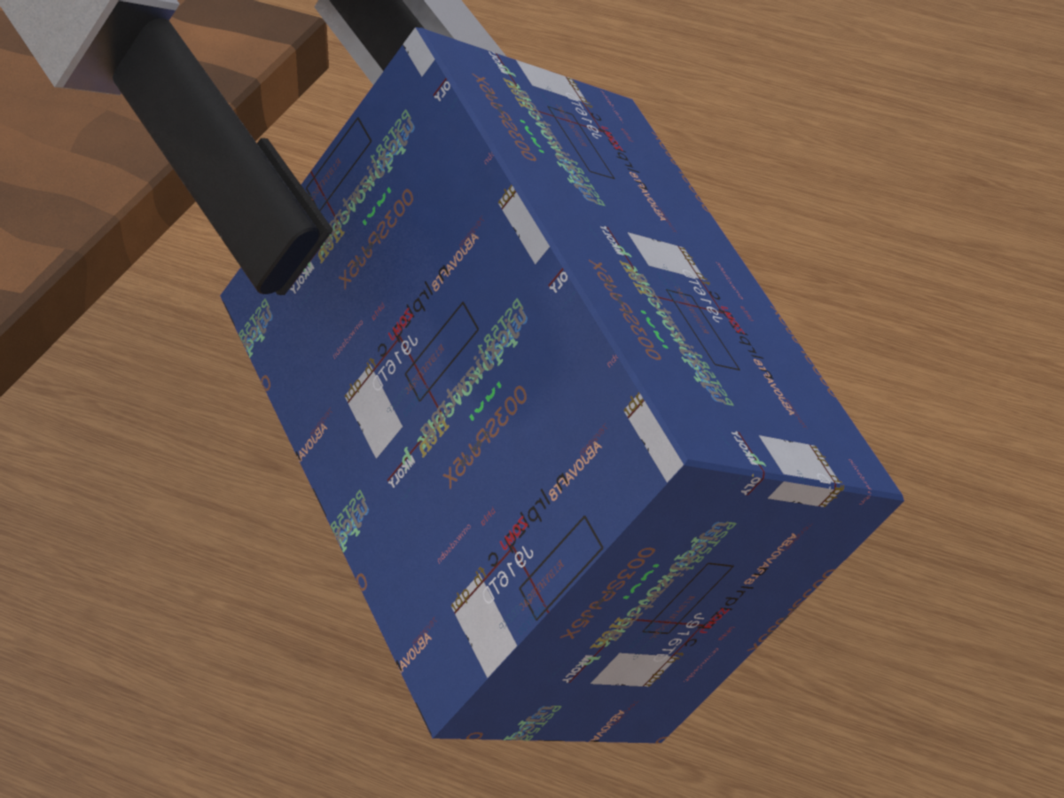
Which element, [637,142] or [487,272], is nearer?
[487,272]

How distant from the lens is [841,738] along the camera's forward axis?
145.4cm

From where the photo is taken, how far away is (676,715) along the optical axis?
17.22 inches

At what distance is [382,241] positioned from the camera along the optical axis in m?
0.43

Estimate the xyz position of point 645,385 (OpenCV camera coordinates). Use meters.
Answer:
(0.020, -0.002, 0.374)

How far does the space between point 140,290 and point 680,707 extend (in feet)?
4.72

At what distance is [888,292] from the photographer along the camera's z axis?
6.010 ft

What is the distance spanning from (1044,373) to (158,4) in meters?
1.42

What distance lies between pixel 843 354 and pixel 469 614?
1400mm

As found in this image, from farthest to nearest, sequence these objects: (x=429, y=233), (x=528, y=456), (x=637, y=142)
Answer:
1. (x=637, y=142)
2. (x=429, y=233)
3. (x=528, y=456)

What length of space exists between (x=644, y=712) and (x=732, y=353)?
0.253 ft

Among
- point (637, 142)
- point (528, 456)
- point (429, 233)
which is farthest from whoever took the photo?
point (637, 142)

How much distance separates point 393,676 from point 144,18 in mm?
1095

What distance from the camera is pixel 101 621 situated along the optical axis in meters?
1.52

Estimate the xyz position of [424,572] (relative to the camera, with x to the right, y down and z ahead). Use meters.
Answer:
(-0.021, 0.033, 0.406)

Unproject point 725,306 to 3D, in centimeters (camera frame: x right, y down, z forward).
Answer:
(3.8, -1.8, 42.2)

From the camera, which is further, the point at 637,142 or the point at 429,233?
the point at 637,142

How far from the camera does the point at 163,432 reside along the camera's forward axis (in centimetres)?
168.0

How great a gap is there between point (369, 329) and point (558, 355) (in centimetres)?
5.4

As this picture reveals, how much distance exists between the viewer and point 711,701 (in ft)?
4.85

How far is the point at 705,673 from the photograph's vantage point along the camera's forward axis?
42.8 cm

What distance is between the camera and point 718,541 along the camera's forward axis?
1.276 feet

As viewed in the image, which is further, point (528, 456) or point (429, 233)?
point (429, 233)
